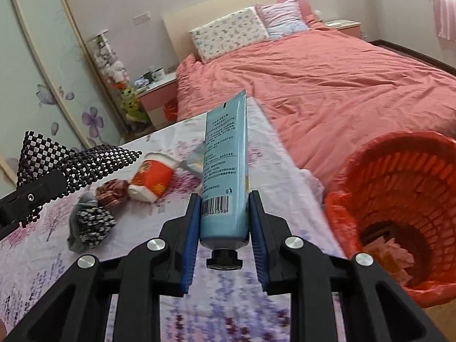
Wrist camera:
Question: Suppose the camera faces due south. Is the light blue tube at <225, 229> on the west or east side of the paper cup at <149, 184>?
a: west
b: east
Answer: a

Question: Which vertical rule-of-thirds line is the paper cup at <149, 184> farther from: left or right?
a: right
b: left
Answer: a

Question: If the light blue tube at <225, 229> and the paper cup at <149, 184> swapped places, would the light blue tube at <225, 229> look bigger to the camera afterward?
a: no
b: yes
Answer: a

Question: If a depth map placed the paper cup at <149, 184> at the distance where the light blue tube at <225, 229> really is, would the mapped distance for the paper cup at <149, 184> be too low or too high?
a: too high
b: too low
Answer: b

